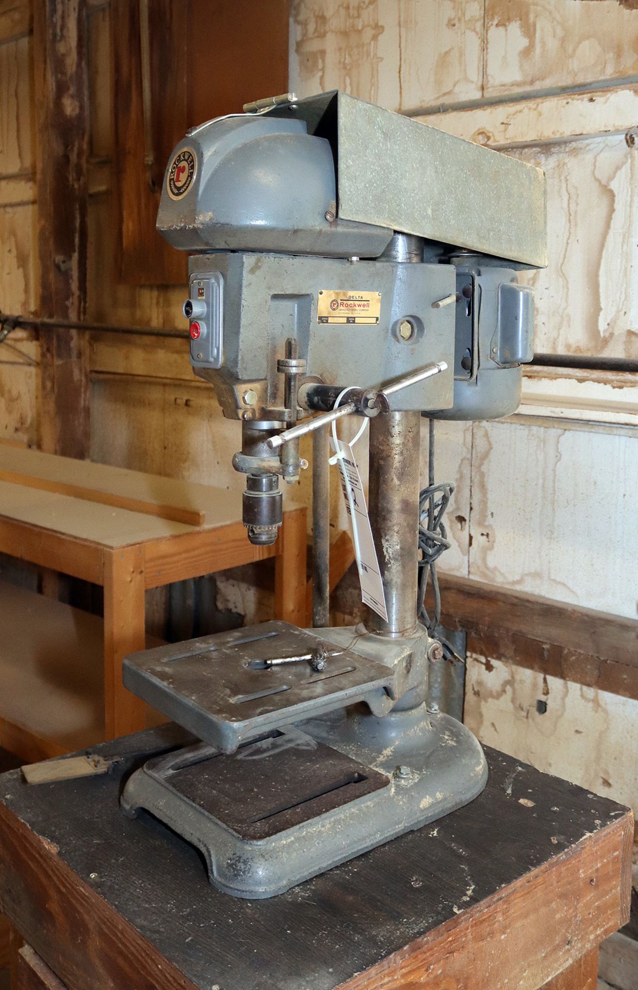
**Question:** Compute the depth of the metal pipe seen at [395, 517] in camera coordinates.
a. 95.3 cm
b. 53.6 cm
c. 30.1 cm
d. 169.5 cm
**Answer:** d. 169.5 cm

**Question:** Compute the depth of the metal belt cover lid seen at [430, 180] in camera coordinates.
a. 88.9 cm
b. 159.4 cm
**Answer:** b. 159.4 cm

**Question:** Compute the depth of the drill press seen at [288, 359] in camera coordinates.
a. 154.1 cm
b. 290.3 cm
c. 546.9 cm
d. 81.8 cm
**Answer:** a. 154.1 cm

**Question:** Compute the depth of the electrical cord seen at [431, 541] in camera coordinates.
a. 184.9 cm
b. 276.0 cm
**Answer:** a. 184.9 cm

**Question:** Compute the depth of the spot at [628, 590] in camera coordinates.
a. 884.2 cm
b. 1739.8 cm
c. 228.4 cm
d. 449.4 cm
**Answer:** c. 228.4 cm

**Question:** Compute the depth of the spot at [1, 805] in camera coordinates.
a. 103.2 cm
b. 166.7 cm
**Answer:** b. 166.7 cm

